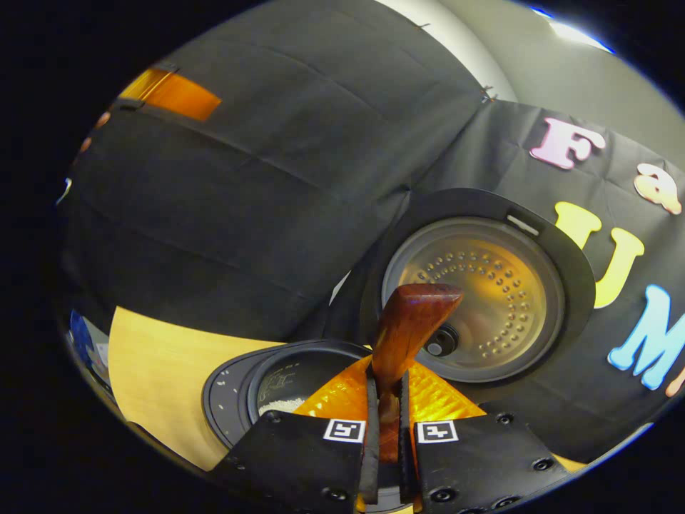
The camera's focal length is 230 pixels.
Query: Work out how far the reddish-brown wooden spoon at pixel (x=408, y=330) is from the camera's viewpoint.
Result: Approximately 9.4 centimeters.
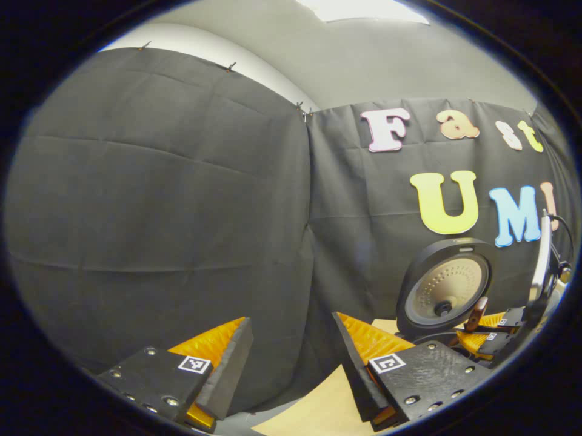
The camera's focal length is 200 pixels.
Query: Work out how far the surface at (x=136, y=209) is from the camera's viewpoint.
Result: Approximately 40.9 centimeters.
